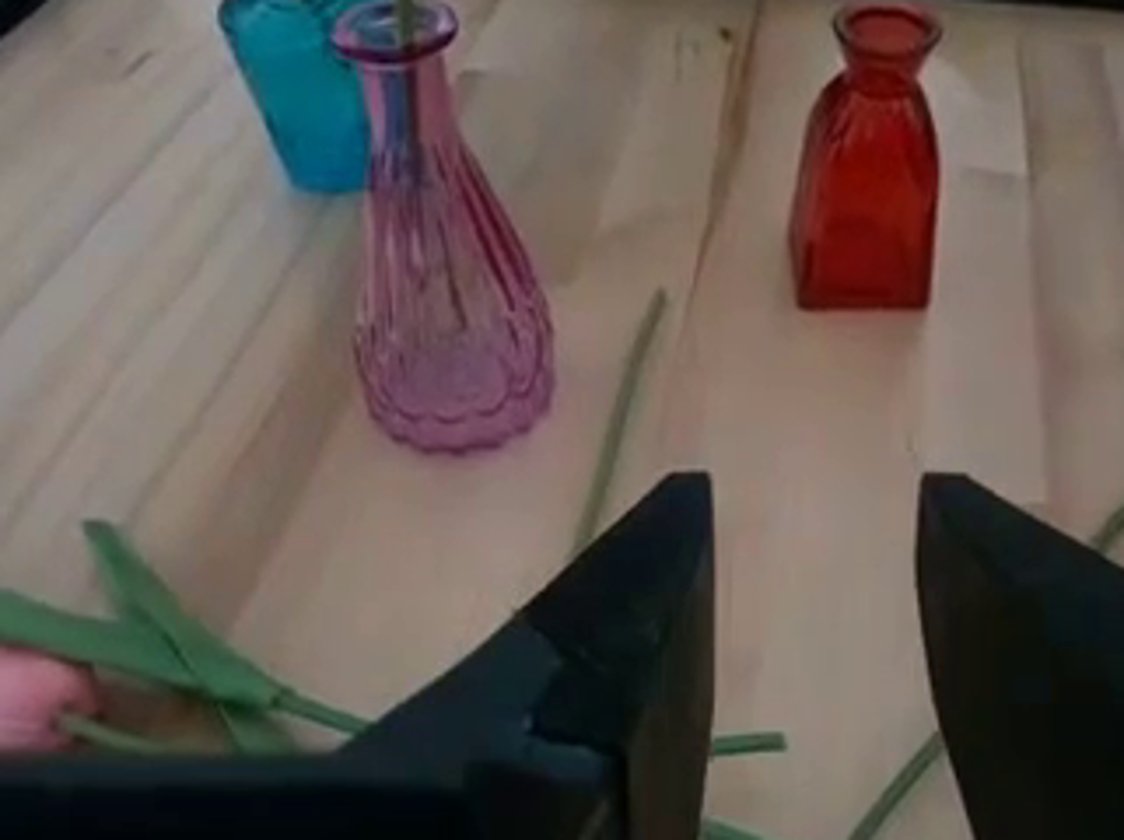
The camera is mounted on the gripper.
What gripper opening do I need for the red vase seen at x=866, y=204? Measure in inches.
1.9 inches.
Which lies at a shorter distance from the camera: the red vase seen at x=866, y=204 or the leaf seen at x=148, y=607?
The leaf.
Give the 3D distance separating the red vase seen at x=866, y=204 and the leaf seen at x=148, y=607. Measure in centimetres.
26.9 centimetres.
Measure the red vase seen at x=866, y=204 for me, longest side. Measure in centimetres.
11.2 centimetres.
